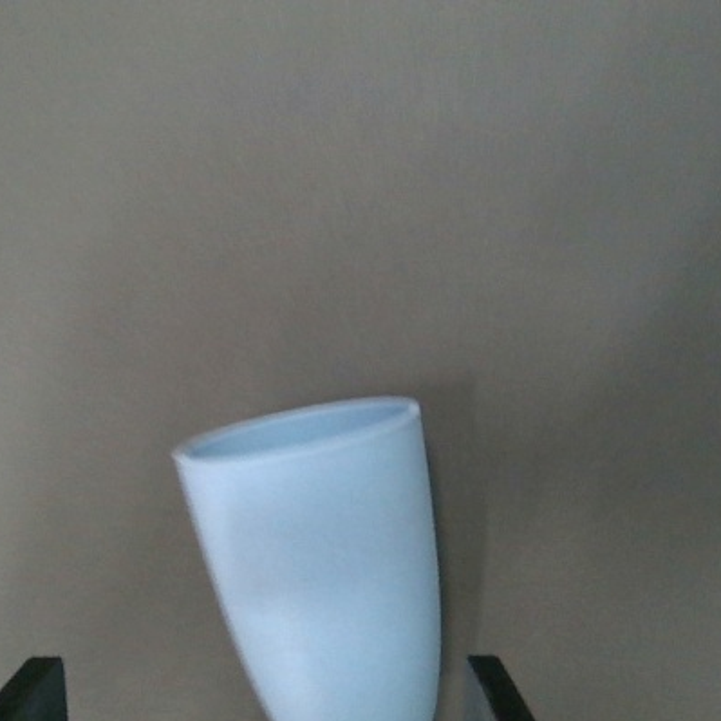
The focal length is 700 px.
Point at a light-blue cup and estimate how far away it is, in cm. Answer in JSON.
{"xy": [311, 506], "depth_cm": 19.7}
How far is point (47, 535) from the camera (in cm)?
27.9
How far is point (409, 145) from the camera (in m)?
0.248
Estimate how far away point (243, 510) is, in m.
0.201
